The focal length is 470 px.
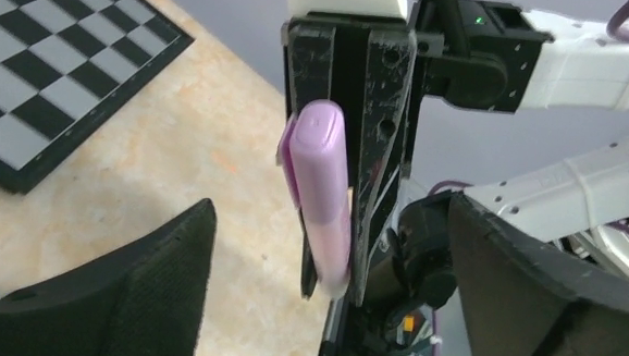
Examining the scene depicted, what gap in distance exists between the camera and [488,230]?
0.110m

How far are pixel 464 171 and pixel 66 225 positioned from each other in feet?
1.991

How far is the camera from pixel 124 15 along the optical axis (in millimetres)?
513

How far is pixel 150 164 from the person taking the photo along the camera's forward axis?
44.4cm

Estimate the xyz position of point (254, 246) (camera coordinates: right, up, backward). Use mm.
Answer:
(-58, -66, -469)

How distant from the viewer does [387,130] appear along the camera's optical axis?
21.8cm

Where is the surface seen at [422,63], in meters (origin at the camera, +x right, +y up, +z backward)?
(0.055, 0.058, -0.233)

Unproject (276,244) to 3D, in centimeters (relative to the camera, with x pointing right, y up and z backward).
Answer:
(-3.8, -6.7, -49.2)

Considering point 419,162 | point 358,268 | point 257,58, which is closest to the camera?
point 358,268

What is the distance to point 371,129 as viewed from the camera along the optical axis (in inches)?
8.53

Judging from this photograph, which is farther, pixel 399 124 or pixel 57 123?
pixel 57 123

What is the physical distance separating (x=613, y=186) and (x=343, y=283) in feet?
0.938

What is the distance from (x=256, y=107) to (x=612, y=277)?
22.16 inches

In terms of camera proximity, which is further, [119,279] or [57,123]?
[57,123]

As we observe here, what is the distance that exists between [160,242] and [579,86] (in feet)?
1.002

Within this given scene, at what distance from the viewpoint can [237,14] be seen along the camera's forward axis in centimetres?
70.2

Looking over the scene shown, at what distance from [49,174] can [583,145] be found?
2.352 ft

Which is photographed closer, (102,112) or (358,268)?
(358,268)

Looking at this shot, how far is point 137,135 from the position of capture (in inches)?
17.84

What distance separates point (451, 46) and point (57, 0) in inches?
15.41

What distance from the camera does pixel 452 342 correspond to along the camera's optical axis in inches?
23.05

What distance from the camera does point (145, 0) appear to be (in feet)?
1.835

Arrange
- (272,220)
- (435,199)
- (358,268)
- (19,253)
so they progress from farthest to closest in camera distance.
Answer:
(272,220) → (435,199) → (19,253) → (358,268)
